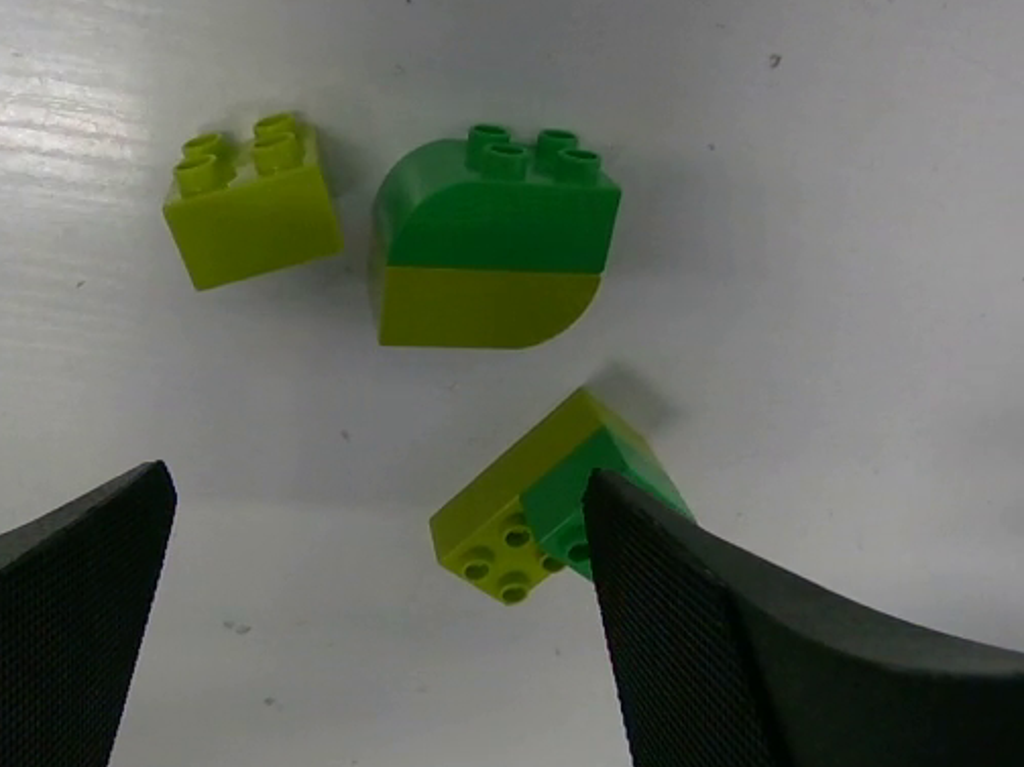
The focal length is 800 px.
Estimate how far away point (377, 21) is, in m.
0.168
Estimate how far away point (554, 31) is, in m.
0.174
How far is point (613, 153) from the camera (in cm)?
19.0
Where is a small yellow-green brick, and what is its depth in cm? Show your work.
Location: (253, 200)
Edge pixels: (168, 222), (325, 179)
Size in the image = sqrt((325 - 168)**2 + (222 - 179)**2) = 163 px
True size ~ 3.2 cm
Distance from the camera = focal length * true size / size in the image = 800 * 3.2 / 163 = 15.7 cm
